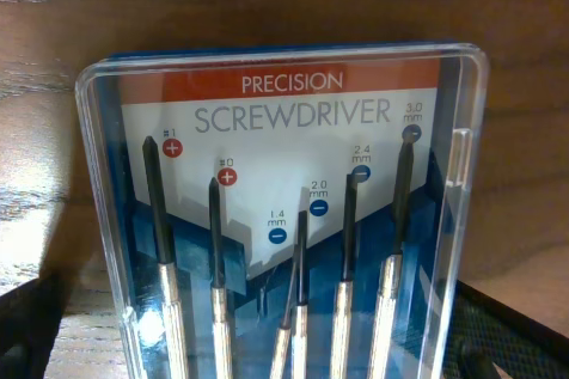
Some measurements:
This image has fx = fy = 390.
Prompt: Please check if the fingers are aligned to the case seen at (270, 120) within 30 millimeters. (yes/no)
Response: no

